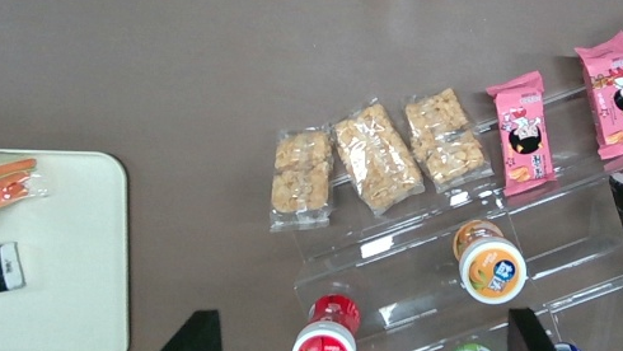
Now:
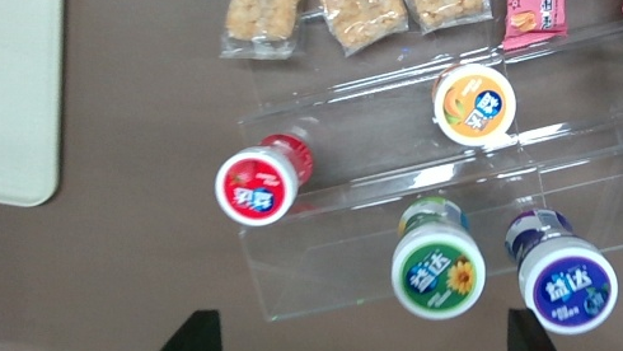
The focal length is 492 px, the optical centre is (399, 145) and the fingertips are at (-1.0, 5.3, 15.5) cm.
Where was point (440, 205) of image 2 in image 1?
out of view
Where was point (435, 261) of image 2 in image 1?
out of view
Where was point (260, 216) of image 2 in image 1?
out of view
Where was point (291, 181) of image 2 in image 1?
[351, 347]
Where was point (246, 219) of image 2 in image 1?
out of view
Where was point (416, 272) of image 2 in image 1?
out of view
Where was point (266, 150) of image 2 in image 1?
[328, 325]
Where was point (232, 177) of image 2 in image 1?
out of view
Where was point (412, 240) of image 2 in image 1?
out of view
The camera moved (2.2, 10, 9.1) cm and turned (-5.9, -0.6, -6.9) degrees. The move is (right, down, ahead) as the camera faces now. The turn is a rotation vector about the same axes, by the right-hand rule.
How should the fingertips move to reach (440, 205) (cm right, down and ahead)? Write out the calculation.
Match in image 1: out of view, so can't triangulate
Estimated depth ≈ 34.3 cm
Right of the camera = (x − centre x) × depth ÷ focal length = (440 − 399) × 34.3 ÷ 492 = 2.9 cm
Down from the camera = (y − centre y) × depth ÷ focal length = (205 − 145) × 34.3 ÷ 492 = 4.2 cm
Offset = (right, down, depth) − fingertips = (2.9, 4.2, 34.3) − (-1.0, 5.3, 15.5) = (3.9, -1.1, 18.8) cm
If I closed now, would that point be between the fingertips? no
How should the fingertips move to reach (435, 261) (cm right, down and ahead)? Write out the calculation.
Match in image 1: out of view, so can't triangulate
Estimated depth ≈ 28.3 cm
Right of the camera = (x − centre x) × depth ÷ focal length = (435 − 399) × 28.3 ÷ 492 = 2.1 cm
Down from the camera = (y − centre y) × depth ÷ focal length = (261 − 145) × 28.3 ÷ 492 = 6.7 cm
Offset = (right, down, depth) − fingertips = (2.1, 6.7, 28.3) − (-1.0, 5.3, 15.5) = (3.1, 1.4, 12.8) cm
If I closed now, would that point be between the fingertips? no
